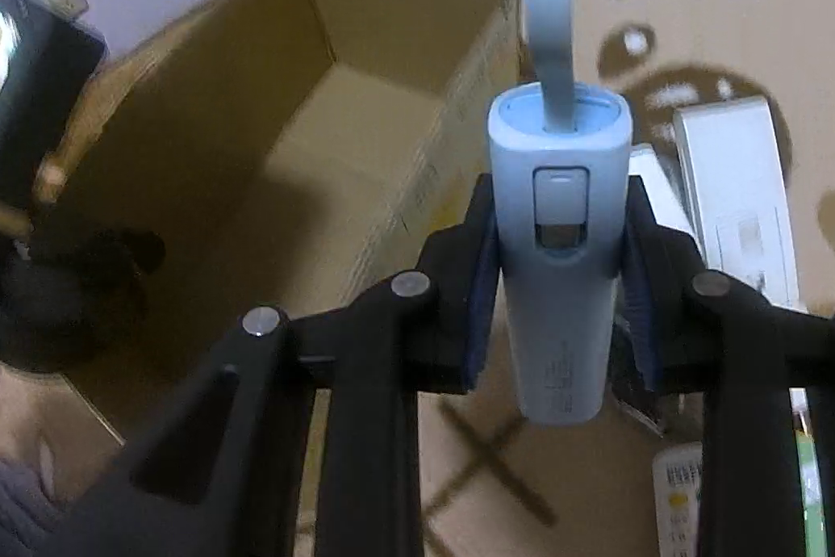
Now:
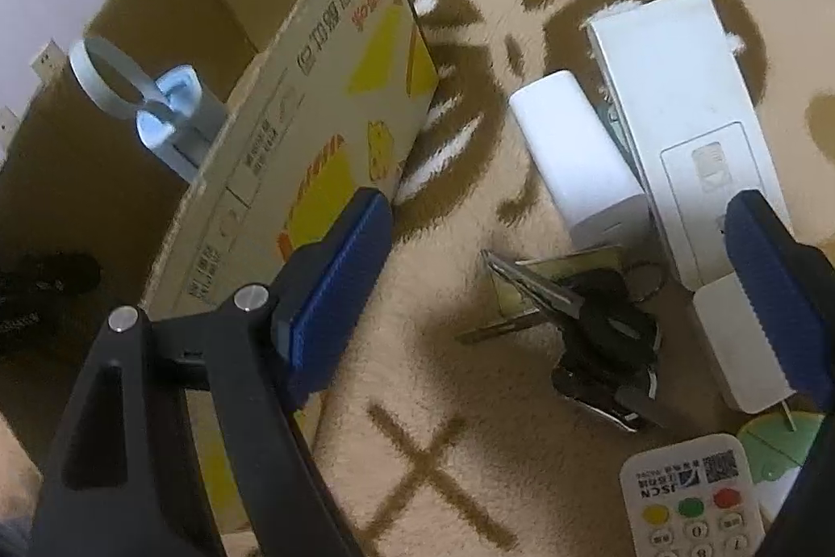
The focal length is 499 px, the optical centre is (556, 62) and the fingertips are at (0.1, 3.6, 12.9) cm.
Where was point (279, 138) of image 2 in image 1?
[437, 177]
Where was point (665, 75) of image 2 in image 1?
[729, 165]
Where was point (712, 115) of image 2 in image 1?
[756, 199]
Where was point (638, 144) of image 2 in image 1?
[702, 213]
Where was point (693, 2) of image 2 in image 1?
[757, 112]
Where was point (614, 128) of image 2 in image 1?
[685, 198]
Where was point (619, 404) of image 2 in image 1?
[656, 411]
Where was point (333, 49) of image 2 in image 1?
[476, 99]
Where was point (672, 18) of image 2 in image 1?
[739, 121]
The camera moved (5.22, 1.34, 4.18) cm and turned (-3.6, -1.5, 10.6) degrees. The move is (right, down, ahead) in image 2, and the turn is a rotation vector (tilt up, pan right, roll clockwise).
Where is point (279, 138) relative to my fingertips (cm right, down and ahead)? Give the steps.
Match in image 1: (437, 177)
Lens distortion: too large to triangulate
Estimated depth ≈ 13.5 cm
Right of the camera ≈ -8.5 cm
Down from the camera ≈ 2.3 cm
Offset = (right, down, depth) − fingertips = (-8.5, 2.3, 13.5) − (0.1, 3.6, 12.9) = (-8.6, -1.3, 0.6) cm
Between the fingers? no
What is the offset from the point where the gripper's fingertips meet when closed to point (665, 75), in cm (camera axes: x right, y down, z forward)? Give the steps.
Match in image 1: (729, 165)
Lens distortion: too large to triangulate
Estimated depth ≈ 17.5 cm
Right of the camera = (x − centre x) × depth ÷ focal length = (665 − 556) × 17.5 ÷ 499 = 3.8 cm
Down from the camera = (y − centre y) × depth ÷ focal length = (75 − 62) × 17.5 ÷ 499 = 0.5 cm
Offset = (right, down, depth) − fingertips = (3.8, 0.5, 17.5) − (0.1, 3.6, 12.9) = (3.7, -3.1, 4.6) cm
Between the fingers? no
